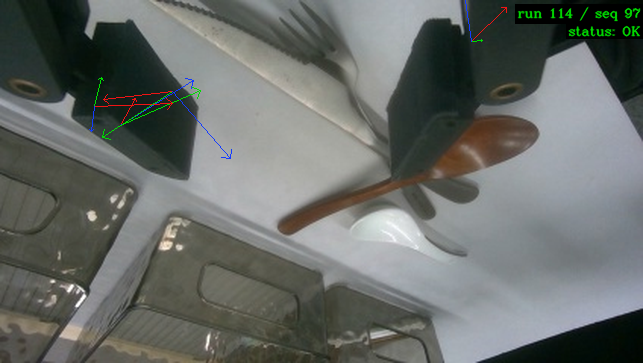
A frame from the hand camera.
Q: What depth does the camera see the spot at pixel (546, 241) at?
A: The spot at pixel (546, 241) lies at roughly 29 centimeters from the camera.
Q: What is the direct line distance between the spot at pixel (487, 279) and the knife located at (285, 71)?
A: Straight-line distance, the spot at pixel (487, 279) to the knife located at (285, 71): 29 centimeters.
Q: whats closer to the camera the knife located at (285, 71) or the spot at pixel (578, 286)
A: When the knife located at (285, 71) and the spot at pixel (578, 286) are compared by distance to the camera, the closer is the knife located at (285, 71).
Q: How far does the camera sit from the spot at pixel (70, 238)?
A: Along the camera's viewing axis, the spot at pixel (70, 238) is 18 centimeters out.
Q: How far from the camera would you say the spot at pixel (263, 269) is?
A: The distance between the lens and the spot at pixel (263, 269) is 27 centimeters.
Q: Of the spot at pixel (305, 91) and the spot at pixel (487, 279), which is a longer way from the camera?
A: Of the spot at pixel (305, 91) and the spot at pixel (487, 279), the more remote from the camera is the spot at pixel (487, 279).
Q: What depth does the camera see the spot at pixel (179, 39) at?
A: In this image, the depth of the spot at pixel (179, 39) is roughly 17 centimeters.
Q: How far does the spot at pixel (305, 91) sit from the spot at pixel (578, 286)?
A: The 3D distance between the spot at pixel (578, 286) and the spot at pixel (305, 91) comes to 37 centimeters.
